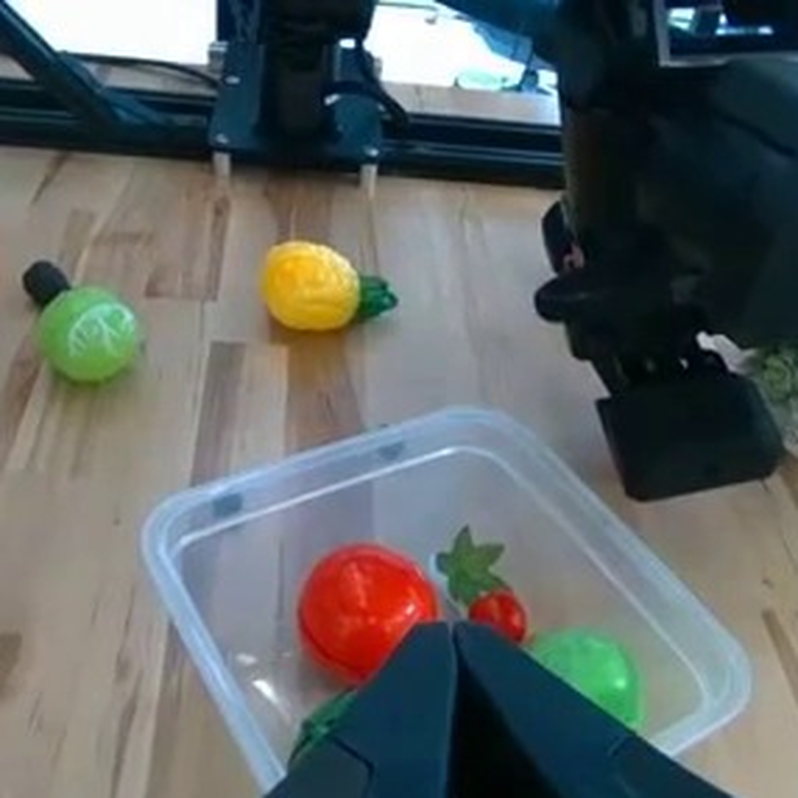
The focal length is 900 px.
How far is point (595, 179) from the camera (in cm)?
33.8
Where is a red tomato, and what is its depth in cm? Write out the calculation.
Location: (364, 604)
Edges: (310, 648), (413, 558)
Apparent size = √((413 - 310)² + (648 - 558)²) = 137 px
Physical size ≈ 5.5 cm
Depth = focal length × physical size / apparent size = 900 × 5.5 / 137 = 36.1 cm
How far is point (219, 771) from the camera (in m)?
0.338
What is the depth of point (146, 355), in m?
0.505
